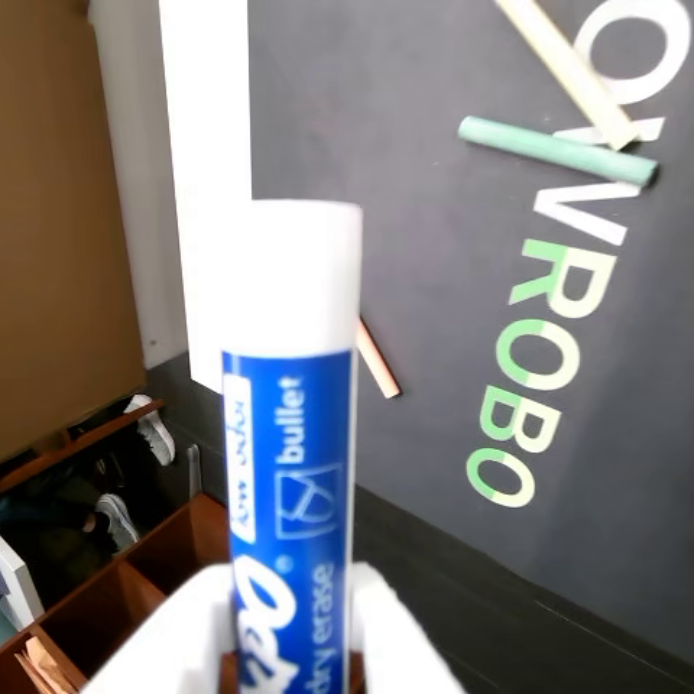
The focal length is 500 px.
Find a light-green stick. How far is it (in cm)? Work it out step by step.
Position in the image: (605, 162)
Edge pixels: (461, 125), (654, 175)
Apparent size = sqrt((654 - 461)^2 + (175 - 125)^2) = 199 px
True size: about 8.3 cm
Depth = focal length * true size / apparent size = 500 * 8.3 / 199 = 20.9 cm
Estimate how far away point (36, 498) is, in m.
1.45
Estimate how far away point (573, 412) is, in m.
0.26
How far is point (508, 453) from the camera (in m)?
0.29
